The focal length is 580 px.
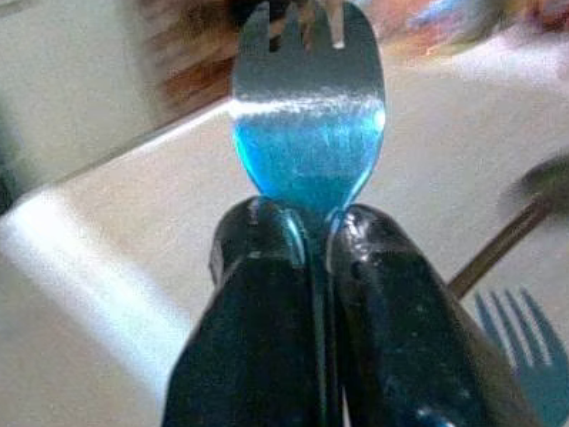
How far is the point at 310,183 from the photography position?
0.105 m

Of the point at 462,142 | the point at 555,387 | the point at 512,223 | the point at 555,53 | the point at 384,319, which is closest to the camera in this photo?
the point at 384,319

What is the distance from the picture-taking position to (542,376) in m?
0.205

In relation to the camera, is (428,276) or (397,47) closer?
(428,276)

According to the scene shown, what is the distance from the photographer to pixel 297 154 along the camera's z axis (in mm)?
106

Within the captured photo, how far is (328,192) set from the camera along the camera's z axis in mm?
104

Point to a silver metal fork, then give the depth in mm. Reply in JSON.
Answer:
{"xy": [307, 122], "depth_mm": 107}

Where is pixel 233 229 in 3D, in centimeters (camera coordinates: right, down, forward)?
(-0.8, 0.2, 9.2)

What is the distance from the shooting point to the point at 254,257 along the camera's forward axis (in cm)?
7.8

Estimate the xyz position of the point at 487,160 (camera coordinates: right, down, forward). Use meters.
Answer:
(0.117, -0.031, 0.335)

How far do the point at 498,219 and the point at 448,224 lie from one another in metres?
0.024

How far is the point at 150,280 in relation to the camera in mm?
290

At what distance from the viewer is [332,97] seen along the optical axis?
109 mm

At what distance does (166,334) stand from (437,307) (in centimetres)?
20.4

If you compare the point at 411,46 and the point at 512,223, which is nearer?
the point at 512,223

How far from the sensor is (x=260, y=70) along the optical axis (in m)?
0.113

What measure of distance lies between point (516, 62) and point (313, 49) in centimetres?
39.7

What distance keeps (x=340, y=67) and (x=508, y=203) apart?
0.208 metres
